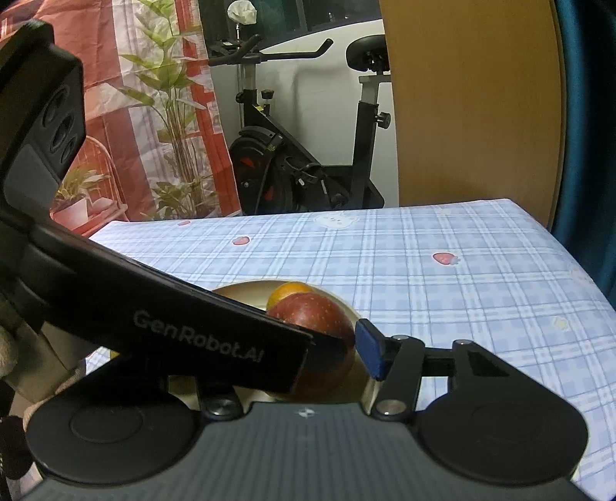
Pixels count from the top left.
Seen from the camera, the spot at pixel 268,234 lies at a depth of 41.5 cm.
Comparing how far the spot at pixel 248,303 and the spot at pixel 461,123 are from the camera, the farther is the spot at pixel 461,123.
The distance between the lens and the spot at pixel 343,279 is 29.5 cm.
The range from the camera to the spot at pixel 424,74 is 39.6 cm.
